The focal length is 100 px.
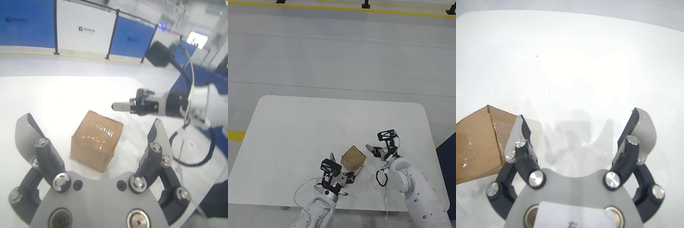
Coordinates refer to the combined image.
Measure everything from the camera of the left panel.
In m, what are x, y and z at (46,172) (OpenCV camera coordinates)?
(-0.045, 0.040, 0.063)

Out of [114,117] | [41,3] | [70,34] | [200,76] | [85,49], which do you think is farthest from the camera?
[85,49]

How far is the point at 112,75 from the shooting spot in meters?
2.400

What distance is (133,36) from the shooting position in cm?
304.3

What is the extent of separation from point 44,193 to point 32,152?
144 mm

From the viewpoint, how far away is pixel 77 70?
210.0 cm

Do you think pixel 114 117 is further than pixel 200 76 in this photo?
No

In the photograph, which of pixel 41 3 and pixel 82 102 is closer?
pixel 82 102

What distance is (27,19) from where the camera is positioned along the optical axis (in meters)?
1.707

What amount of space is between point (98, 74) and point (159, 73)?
2441 mm

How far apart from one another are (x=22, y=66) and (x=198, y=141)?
2513mm

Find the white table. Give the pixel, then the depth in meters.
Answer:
[9,97], 0.280 meters

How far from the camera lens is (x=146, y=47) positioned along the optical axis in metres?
3.509

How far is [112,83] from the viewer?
550 millimetres

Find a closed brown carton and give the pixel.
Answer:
[93,148]

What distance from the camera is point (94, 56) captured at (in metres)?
2.987

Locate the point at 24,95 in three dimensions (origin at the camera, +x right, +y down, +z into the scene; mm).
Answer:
(-298, -64, 306)

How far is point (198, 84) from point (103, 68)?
2434 mm

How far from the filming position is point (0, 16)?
1445mm
